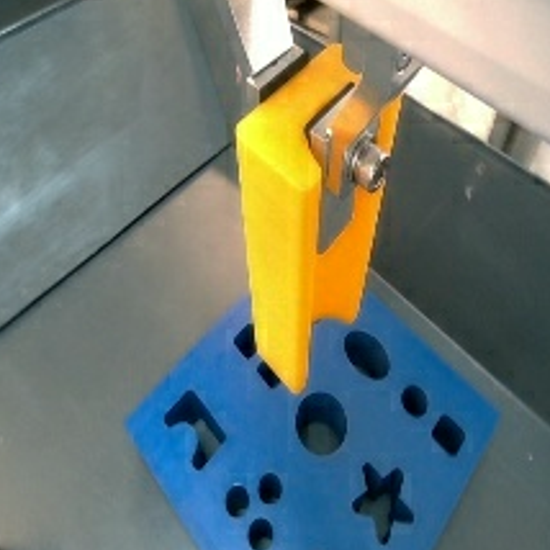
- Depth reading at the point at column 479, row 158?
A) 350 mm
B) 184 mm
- A)
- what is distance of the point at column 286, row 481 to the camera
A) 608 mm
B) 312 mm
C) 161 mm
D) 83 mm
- B)
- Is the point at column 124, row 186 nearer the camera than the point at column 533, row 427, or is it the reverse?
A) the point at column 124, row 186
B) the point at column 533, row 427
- B)
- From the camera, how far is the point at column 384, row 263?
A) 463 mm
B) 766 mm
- A)
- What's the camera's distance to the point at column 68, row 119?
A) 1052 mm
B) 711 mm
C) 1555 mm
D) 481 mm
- D)
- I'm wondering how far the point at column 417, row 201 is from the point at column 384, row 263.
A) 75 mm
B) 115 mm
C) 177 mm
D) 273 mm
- A)
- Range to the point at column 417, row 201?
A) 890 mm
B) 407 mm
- B)
